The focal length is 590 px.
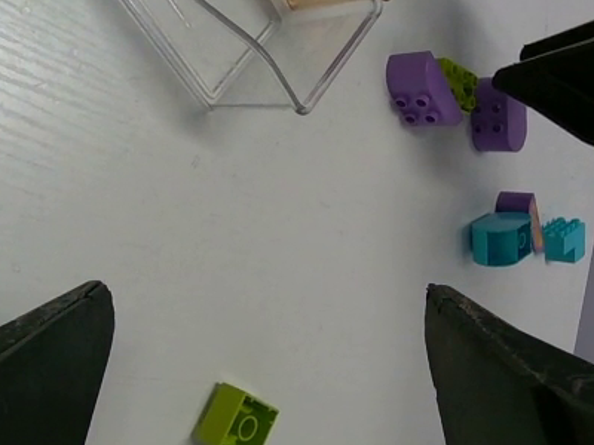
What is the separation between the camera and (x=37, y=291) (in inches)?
9.44

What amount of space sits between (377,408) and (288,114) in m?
0.232

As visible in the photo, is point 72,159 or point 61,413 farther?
point 72,159

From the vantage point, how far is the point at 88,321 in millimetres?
131

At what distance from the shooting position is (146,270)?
0.908 feet

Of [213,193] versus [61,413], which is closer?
[61,413]

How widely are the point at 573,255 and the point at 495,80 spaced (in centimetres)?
31.2

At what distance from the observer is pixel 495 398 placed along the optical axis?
0.097 metres

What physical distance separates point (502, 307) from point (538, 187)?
13.5 centimetres

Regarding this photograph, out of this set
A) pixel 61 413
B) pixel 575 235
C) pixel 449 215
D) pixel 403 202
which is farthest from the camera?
pixel 575 235

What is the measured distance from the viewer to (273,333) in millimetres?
344

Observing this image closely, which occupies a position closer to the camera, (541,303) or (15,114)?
(15,114)

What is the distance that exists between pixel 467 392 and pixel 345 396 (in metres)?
0.302

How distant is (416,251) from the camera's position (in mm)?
450

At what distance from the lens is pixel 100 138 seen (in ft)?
0.833

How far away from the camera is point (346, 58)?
0.268 m

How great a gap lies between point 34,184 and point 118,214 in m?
0.040

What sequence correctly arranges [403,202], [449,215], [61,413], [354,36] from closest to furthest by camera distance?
1. [61,413]
2. [354,36]
3. [403,202]
4. [449,215]

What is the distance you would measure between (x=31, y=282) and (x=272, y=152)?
5.82 inches

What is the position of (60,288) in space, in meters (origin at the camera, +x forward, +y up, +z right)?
(0.247, -0.028, -0.101)

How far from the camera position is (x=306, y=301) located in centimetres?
36.2

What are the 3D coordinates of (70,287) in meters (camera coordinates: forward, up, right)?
(0.250, -0.028, -0.098)

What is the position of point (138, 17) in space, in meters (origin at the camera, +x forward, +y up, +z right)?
(0.262, 0.093, -0.071)
